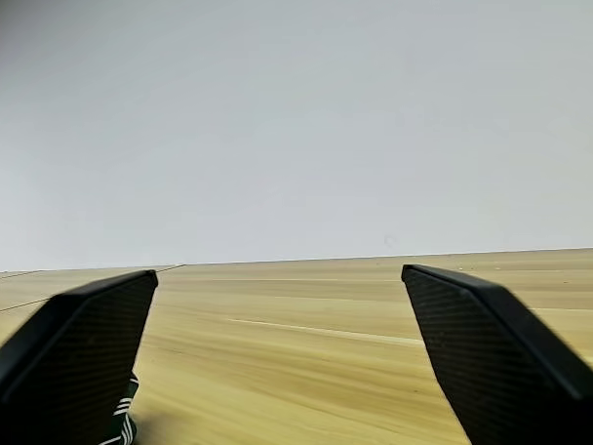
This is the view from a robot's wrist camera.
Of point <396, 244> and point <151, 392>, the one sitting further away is point <396, 244>.
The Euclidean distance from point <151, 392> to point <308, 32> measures 0.650 m.
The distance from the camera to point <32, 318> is 0.057 m.
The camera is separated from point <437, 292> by 0.080 m.
